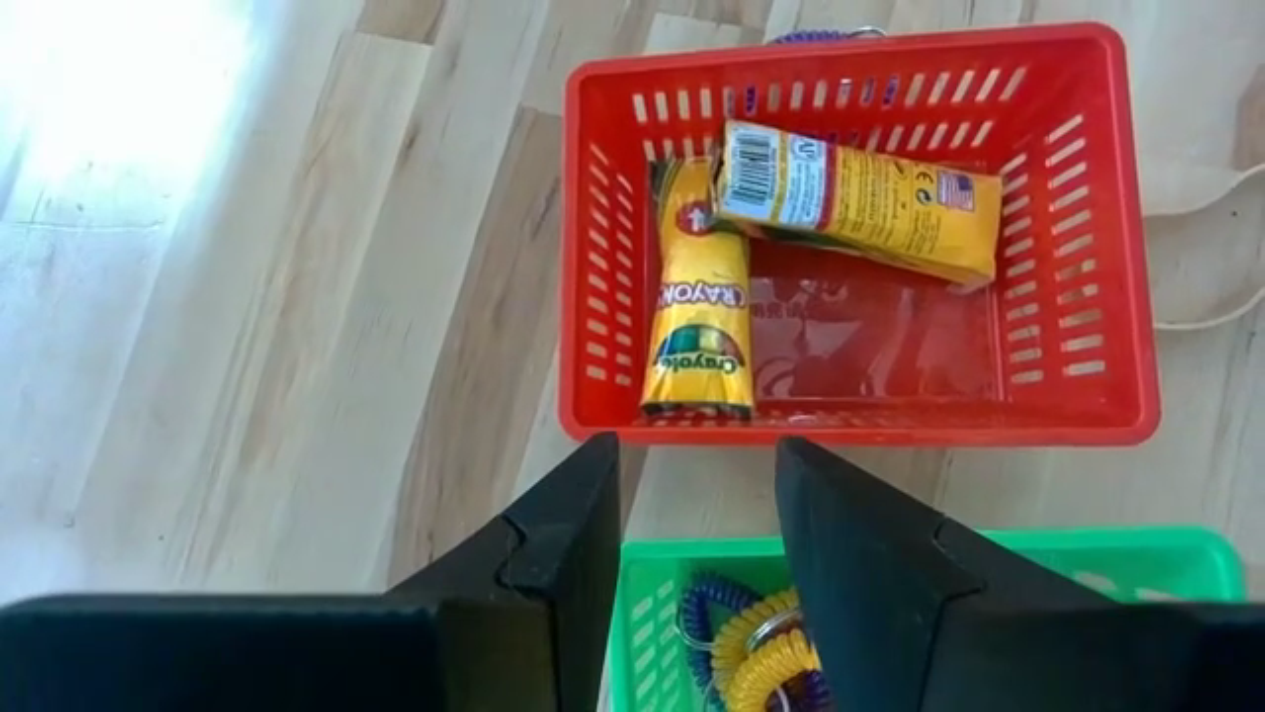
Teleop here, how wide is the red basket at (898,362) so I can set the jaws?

Just about 15.1cm.

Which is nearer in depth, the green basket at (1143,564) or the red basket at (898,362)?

Looks like the green basket.

